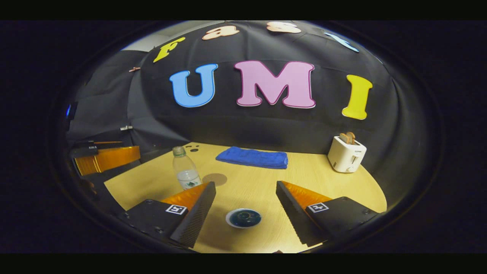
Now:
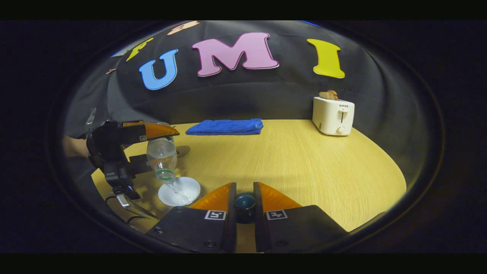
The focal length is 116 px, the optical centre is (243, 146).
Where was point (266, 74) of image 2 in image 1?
[300, 111]
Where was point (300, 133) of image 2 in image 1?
[317, 170]
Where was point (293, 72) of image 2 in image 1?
[322, 112]
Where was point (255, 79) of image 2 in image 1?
[288, 116]
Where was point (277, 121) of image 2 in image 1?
[299, 156]
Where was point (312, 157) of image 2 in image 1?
[324, 193]
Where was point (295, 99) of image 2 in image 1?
[317, 137]
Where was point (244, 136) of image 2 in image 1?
[273, 169]
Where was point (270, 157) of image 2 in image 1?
hidden
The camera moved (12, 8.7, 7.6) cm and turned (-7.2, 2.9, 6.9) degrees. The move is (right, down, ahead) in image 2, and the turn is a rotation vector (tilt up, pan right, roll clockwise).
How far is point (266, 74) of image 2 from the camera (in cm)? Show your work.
Match in image 1: (300, 111)
Lens distortion: too large to triangulate
Estimated depth ≈ 40.6 cm
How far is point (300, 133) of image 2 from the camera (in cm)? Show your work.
Match in image 1: (317, 170)
Lens distortion: too large to triangulate
Estimated depth ≈ 39.0 cm
